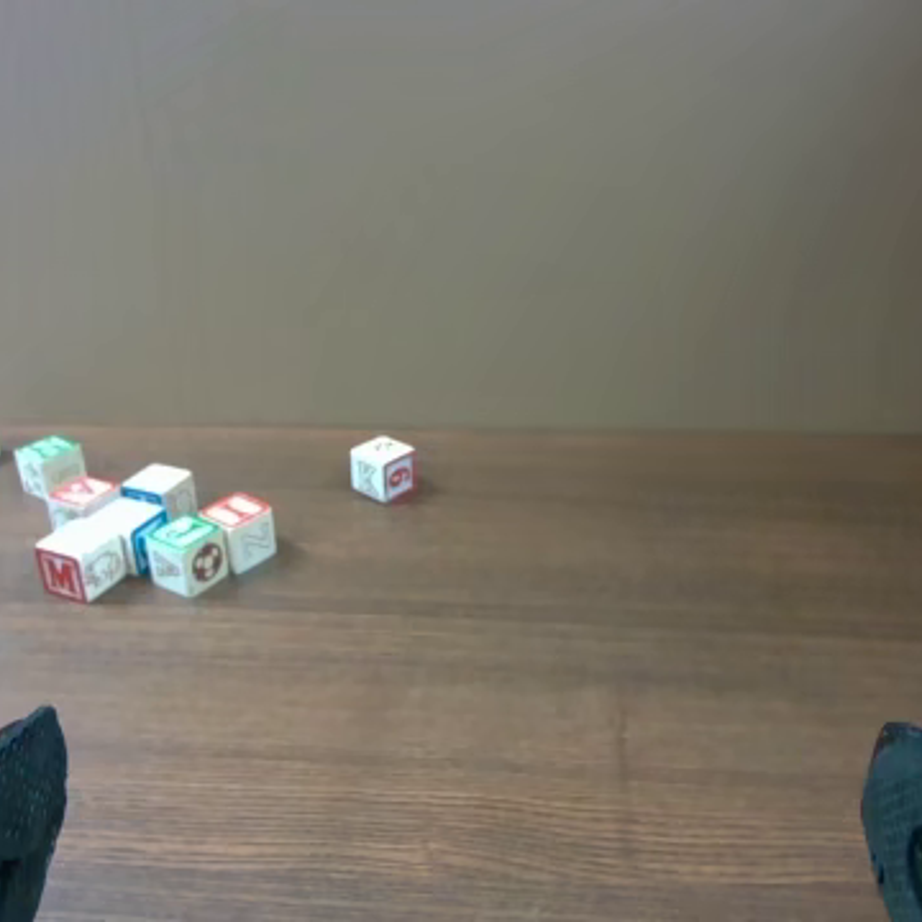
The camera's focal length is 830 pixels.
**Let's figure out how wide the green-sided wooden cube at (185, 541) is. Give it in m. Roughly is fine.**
Just about 0.04 m.

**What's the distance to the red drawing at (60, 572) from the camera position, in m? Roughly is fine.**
Around 0.43 m.

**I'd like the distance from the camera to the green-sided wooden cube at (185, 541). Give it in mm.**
Around 429 mm.

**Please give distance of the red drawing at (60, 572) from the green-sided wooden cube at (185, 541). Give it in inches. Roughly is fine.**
My estimate is 3 in.

